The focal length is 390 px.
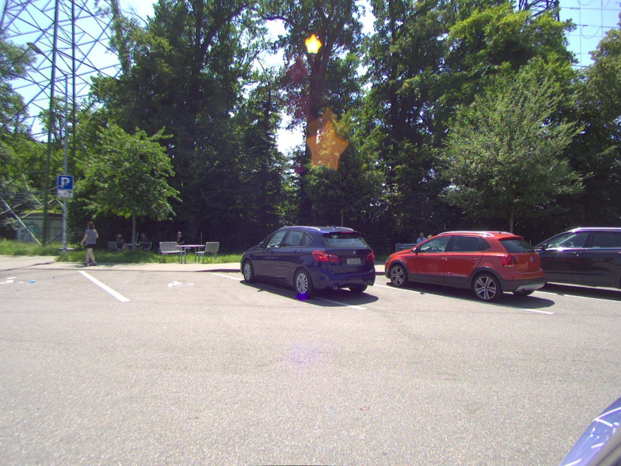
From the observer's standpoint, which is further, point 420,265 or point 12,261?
point 12,261

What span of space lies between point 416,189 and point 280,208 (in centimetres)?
1025

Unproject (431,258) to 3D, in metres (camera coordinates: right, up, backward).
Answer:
(2.98, -0.61, -9.59)

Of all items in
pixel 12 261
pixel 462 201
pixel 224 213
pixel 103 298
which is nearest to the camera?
pixel 103 298

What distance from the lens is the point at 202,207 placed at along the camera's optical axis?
26.7 metres

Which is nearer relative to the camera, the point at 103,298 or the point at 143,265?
the point at 103,298

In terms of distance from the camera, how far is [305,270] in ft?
28.0

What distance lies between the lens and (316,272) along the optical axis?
8203mm

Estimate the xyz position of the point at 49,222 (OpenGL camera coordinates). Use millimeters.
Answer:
(-25308, 1014, -36482)

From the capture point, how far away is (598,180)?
20480mm

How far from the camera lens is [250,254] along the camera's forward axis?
1052 cm

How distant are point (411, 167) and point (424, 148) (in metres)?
1.43

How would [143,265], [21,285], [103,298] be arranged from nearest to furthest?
[103,298], [21,285], [143,265]

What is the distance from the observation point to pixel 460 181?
22765 millimetres

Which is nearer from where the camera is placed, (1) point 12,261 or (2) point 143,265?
(2) point 143,265

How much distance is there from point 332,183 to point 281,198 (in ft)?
31.8

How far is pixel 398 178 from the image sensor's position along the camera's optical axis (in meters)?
25.3

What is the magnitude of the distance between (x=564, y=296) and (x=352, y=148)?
11.3 m

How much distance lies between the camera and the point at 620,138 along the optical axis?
852 inches

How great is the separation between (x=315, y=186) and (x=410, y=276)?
355 inches

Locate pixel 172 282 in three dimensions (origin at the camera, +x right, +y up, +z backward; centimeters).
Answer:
(-380, -131, -1049)

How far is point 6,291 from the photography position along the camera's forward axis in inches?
344

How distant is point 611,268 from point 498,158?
8876mm
